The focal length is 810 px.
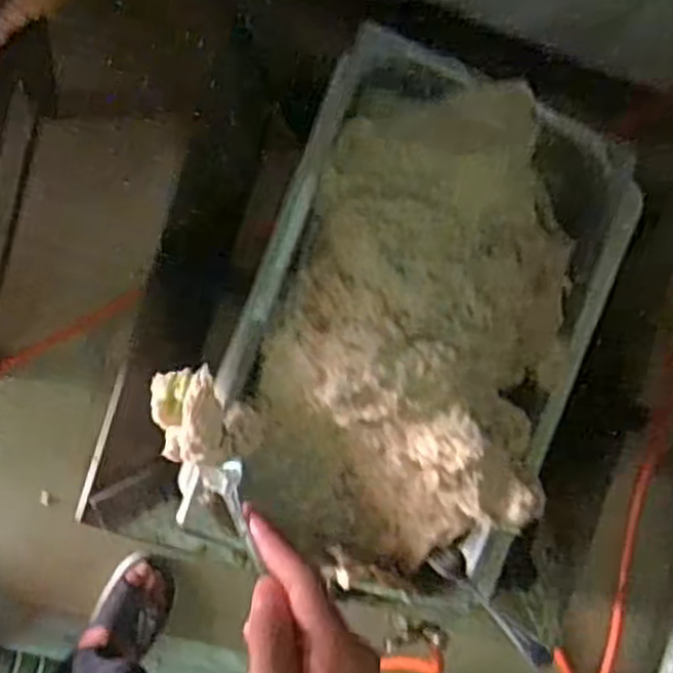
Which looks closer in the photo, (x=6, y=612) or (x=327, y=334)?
(x=327, y=334)

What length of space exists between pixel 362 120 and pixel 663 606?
1145 mm

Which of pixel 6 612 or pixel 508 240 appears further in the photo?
pixel 6 612

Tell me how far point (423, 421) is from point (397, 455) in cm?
5.7

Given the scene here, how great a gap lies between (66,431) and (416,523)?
2.434 ft

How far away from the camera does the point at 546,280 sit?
0.83 meters

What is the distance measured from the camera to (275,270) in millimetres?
822

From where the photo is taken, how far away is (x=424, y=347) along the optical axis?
0.78m

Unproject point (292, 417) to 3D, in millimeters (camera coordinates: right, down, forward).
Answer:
(-48, 87, 849)

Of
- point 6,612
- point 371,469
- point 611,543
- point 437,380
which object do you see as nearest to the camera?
point 437,380

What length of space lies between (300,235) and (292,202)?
3.5 centimetres

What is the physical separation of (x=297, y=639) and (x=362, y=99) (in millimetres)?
609

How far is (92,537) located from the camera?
1352 millimetres

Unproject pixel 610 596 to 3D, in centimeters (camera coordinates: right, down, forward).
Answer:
(53.7, 52.5, 164.9)

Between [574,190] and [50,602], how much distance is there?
3.512ft

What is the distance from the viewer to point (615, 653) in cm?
161.5

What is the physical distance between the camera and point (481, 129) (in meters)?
0.85

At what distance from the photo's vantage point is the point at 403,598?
0.84 m

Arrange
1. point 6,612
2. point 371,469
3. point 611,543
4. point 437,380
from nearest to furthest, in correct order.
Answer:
1. point 437,380
2. point 371,469
3. point 6,612
4. point 611,543

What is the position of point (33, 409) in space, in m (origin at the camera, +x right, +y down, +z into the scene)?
(-0.538, 0.128, 1.362)

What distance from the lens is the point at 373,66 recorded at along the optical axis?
0.87m

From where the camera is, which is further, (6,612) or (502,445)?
(6,612)

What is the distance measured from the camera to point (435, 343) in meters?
0.79
